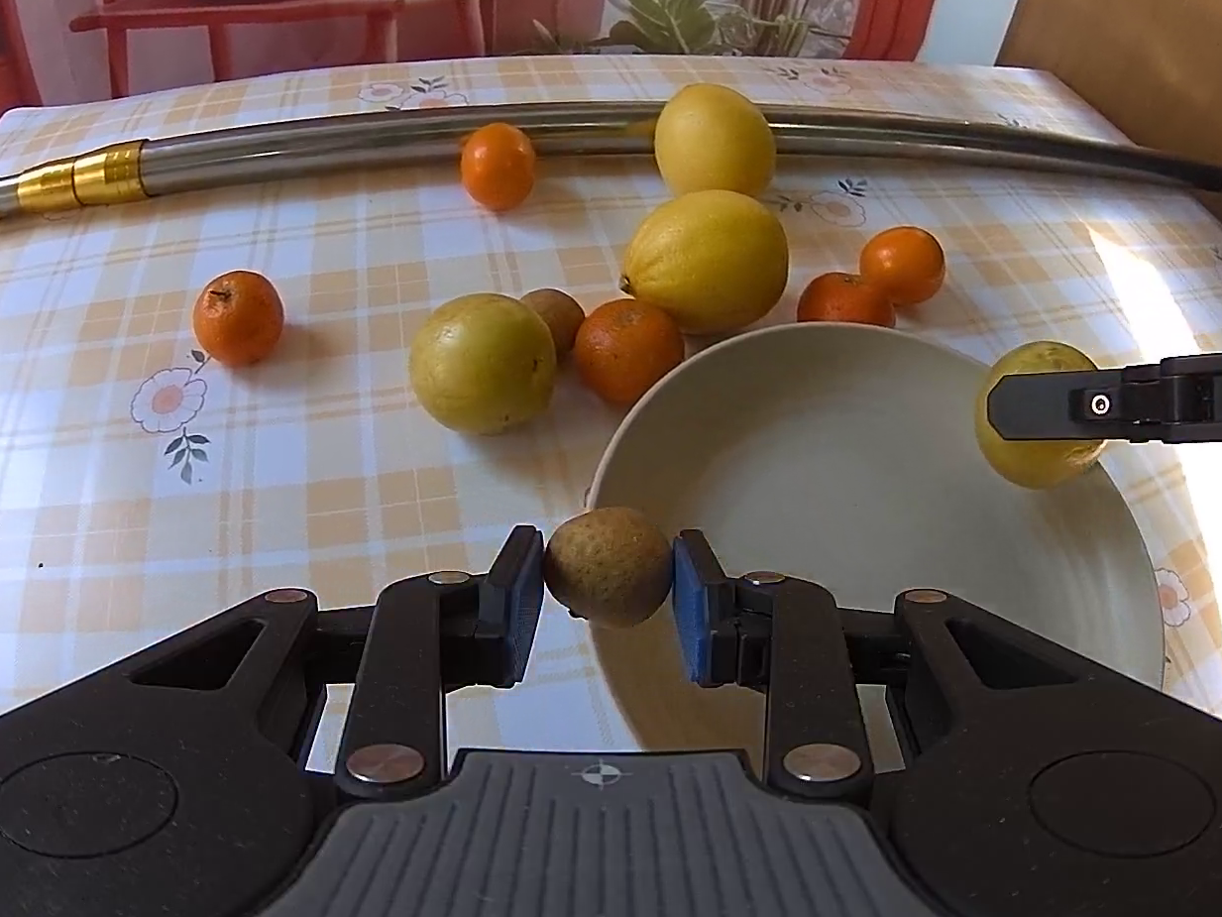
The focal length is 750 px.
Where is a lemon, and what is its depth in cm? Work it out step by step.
Pixel: (713, 135)
Opposite edges: (654, 140), (773, 138)
Apparent size = √((773 − 654)² + (140 − 138)²) = 119 px
Actual size ≈ 5.4 cm
Distance from the camera = focal length × actual size ÷ apparent size = 750 × 5.4 ÷ 119 = 34.0 cm
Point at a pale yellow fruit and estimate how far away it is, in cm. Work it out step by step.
Pixel: (707, 260)
Opposite edges: (646, 217), (776, 302)
Apparent size = √((776 − 646)² + (302 − 217)²) = 155 px
Actual size ≈ 5.6 cm
Distance from the camera = focal length × actual size ÷ apparent size = 750 × 5.6 ÷ 155 = 27.1 cm
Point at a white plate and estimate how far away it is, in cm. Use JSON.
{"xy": [823, 452], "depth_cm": 24.9}
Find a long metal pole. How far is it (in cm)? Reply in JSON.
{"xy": [294, 148], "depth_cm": 32.4}
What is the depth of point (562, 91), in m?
0.423
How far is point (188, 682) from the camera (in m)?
0.074
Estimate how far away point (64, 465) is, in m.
0.216
